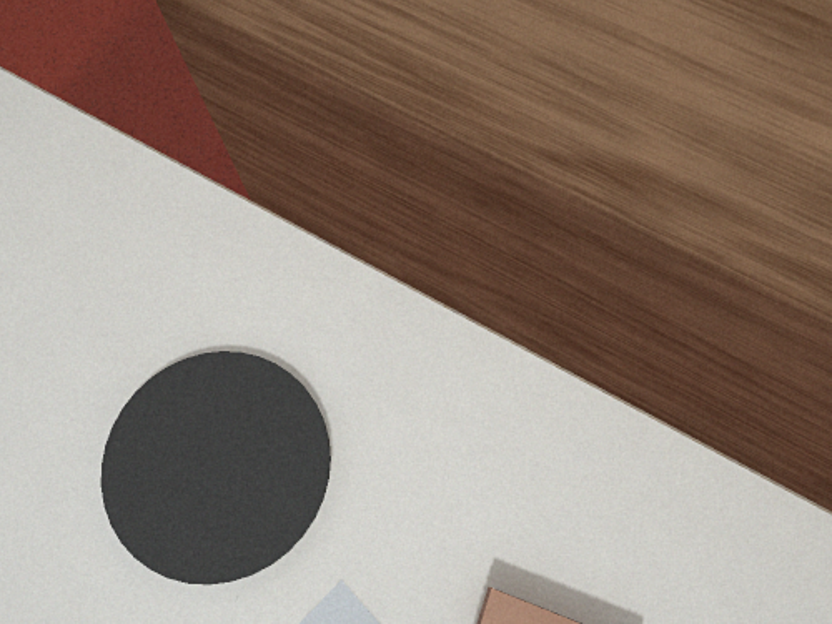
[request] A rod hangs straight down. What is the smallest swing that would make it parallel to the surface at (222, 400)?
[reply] 90°
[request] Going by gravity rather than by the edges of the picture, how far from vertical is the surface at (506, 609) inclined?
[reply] 90°
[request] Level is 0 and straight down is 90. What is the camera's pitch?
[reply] 72°
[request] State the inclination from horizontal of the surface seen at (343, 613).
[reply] 0°
